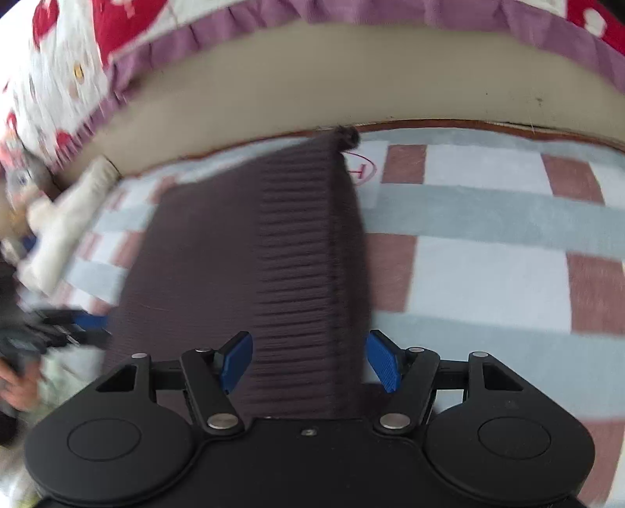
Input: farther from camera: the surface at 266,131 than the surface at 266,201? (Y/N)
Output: Y
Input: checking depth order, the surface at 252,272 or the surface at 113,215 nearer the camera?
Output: the surface at 252,272
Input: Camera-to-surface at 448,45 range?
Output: 21.0 centimeters
